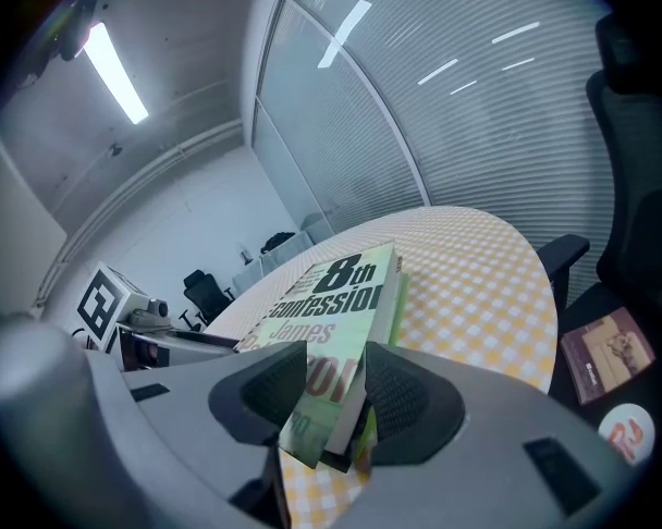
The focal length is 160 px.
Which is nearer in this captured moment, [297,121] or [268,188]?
[297,121]

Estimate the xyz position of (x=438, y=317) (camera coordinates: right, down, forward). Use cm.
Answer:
(11.5, 5.7, 15.3)

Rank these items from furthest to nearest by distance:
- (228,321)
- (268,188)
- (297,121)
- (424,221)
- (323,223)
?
(268,188)
(323,223)
(297,121)
(228,321)
(424,221)

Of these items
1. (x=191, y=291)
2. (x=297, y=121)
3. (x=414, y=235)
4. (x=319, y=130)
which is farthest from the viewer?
(x=191, y=291)

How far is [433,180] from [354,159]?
51.1cm

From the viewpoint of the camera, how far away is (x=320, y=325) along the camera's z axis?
0.133 m

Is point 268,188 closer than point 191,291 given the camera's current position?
No

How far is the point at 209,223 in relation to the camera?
2263mm

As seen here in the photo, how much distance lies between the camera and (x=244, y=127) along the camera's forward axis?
1892 millimetres

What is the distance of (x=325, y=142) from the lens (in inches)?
39.36

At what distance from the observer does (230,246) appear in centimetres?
242.6

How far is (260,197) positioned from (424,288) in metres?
2.833

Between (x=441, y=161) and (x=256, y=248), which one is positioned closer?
(x=441, y=161)

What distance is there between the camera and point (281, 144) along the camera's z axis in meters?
1.459

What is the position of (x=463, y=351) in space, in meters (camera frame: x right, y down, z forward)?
(0.111, 0.073, 0.106)

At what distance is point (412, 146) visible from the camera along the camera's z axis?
601 millimetres

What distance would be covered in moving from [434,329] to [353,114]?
1043 millimetres

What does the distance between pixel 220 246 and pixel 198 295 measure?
83.9cm

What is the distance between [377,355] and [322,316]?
0.066m

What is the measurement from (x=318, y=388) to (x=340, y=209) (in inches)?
54.84

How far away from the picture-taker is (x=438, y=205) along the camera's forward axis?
671mm

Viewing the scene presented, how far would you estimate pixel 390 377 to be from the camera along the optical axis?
7.2cm

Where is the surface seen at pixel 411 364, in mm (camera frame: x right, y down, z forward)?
(39, 49, 69)
